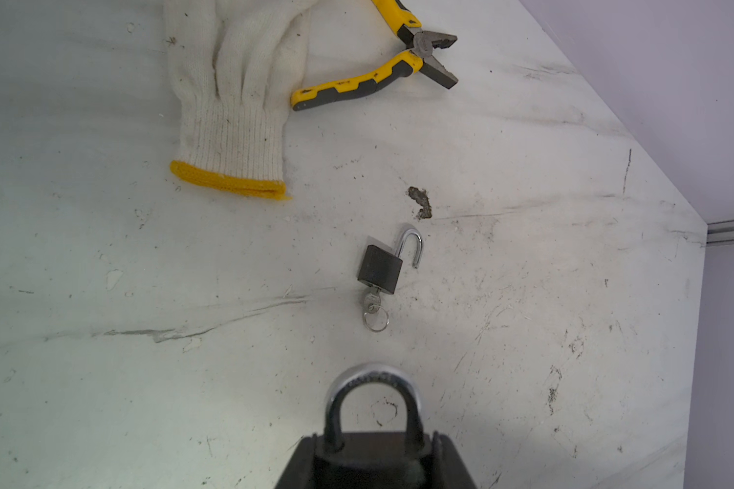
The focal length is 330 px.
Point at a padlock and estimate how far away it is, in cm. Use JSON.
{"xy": [373, 466], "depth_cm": 7.9}
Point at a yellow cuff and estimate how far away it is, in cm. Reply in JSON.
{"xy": [272, 190], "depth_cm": 22.5}
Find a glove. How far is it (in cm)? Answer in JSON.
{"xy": [236, 25], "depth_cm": 21.2}
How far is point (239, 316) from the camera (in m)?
0.219
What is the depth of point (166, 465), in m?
0.196
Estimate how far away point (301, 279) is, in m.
0.241
